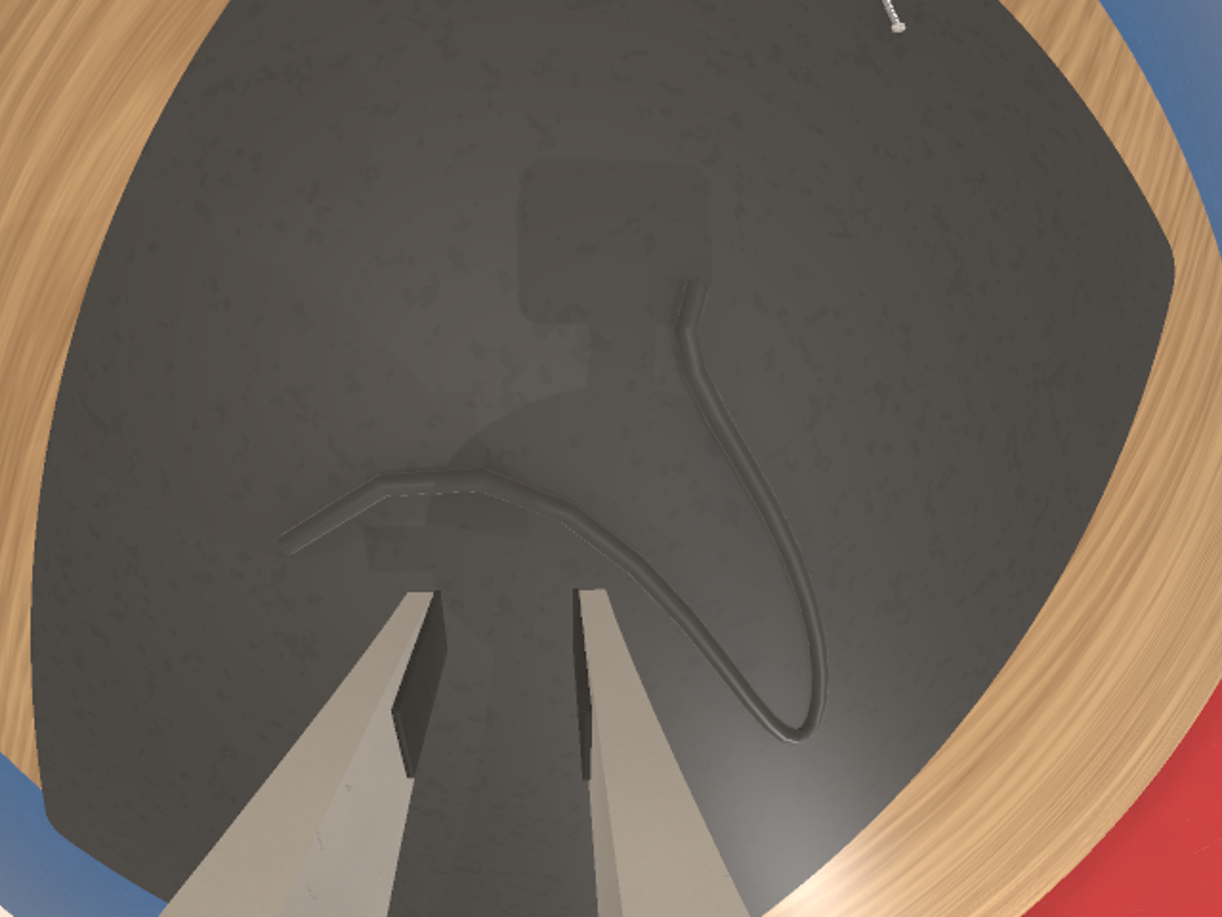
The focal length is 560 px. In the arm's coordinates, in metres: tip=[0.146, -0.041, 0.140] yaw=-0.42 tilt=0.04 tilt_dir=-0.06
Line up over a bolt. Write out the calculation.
Bolt: pixel (894, 18)
Spot straight below the gripper: (511, 543)
Offset right in the picture ~ 0.131 m
Offset up in the picture ~ 0.173 m
Picture right, in the arm's axes = (cos(yaw), sin(yaw)) = (cos(-0.42), sin(-0.42)) = (0.913, -0.408)
Picture up, in the arm's axes = (-sin(yaw), cos(yaw)) = (0.408, 0.913)
Move = offset right * picture right + offset up * picture up = 0.131 * (0.913, -0.408) + 0.173 * (0.408, 0.913) = (0.190, 0.105) m
New position = tip + move = (0.146, -0.041) + (0.190, 0.105) = (0.336, 0.064) m
Length of the move = sqrt(0.190**2 + 0.105**2) = 0.217 m
Lined up to begin with (within 0.02 m)? 0.217 >= 0.02, so no
